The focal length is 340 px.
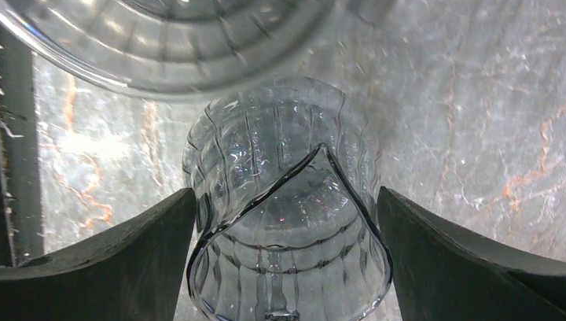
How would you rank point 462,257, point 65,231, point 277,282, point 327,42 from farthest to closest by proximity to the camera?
1. point 65,231
2. point 327,42
3. point 277,282
4. point 462,257

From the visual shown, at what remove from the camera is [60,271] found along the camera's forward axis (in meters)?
0.066

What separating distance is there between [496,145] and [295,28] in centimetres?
17.7

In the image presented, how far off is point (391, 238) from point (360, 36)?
4.09 inches

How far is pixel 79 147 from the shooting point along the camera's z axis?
199 mm

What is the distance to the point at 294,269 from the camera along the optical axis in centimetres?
14.8

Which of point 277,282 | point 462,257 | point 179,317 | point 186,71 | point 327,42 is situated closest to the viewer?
point 462,257

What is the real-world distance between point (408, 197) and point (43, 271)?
0.209 meters

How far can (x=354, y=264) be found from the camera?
145 mm

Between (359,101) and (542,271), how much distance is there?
0.144 meters

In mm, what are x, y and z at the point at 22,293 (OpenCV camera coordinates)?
(-40, 21, 53)

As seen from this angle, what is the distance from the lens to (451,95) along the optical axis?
191mm

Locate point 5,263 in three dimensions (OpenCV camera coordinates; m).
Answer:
(-0.199, 0.074, 0.246)

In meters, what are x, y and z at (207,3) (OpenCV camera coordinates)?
(-0.027, -0.057, 0.122)

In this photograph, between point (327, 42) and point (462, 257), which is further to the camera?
point (327, 42)

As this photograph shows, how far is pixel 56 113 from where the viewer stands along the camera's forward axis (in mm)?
188

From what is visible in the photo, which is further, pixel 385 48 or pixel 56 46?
pixel 385 48

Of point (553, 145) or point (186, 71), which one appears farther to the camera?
point (553, 145)

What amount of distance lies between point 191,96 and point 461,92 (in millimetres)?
159

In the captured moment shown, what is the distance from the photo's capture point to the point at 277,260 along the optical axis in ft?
0.485

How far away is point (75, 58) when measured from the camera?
0.095 m

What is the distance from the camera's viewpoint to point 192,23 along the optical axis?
0.380 feet

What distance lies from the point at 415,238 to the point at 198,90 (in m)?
0.079
